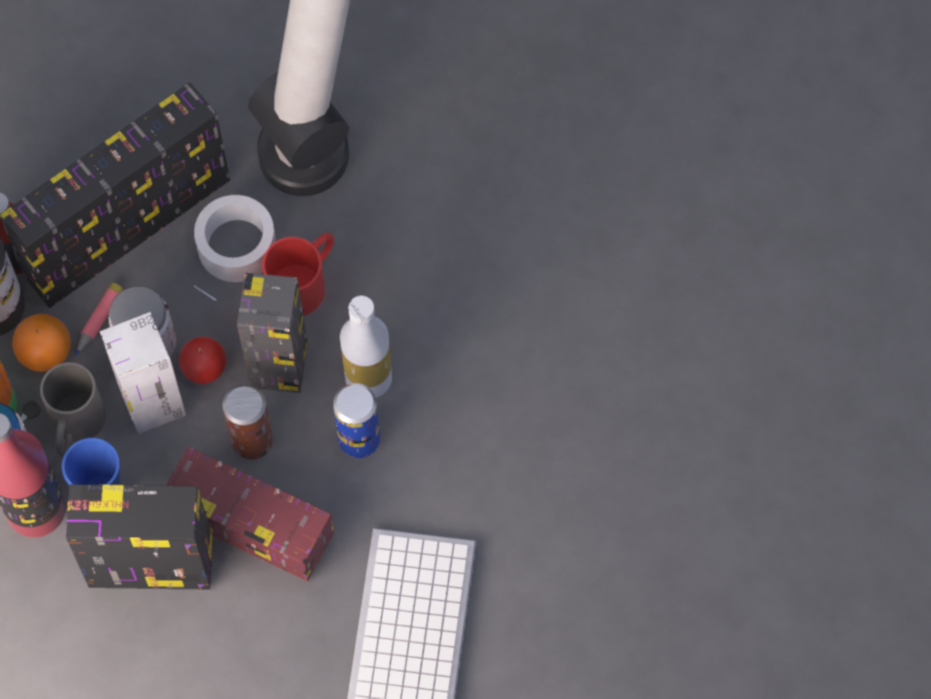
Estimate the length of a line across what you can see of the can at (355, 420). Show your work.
Physical span ≈ 5.1 cm
Edge pixels: (336, 423), (377, 418)
Span in pixels = √((377 − 336)² + (423 − 418)²) = 41 px
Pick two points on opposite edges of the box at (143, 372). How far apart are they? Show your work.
Physical span ≈ 6.7 cm
Edge pixels: (118, 383), (170, 362)
Span in pixels = √((170 − 118)² + (383 − 362)²) = 56 px
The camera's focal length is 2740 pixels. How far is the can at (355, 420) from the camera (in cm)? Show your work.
Depth = focal length × physical span ÷ span in pixels = 2740 × 5.1 ÷ 41 = 340.8 cm
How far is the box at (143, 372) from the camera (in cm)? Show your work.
Depth = focal length × physical span ÷ span in pixels = 2740 × 6.7 ÷ 56 = 327.8 cm
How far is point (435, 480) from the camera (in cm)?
347.3
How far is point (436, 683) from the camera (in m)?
3.356
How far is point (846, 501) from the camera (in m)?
3.458
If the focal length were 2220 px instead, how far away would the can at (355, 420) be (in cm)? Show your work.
Depth = focal length × physical span ÷ span in pixels = 2220 × 5.1 ÷ 41 = 276.1 cm
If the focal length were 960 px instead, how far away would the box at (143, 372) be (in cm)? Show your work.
Depth = focal length × physical span ÷ span in pixels = 960 × 6.7 ÷ 56 = 114.9 cm
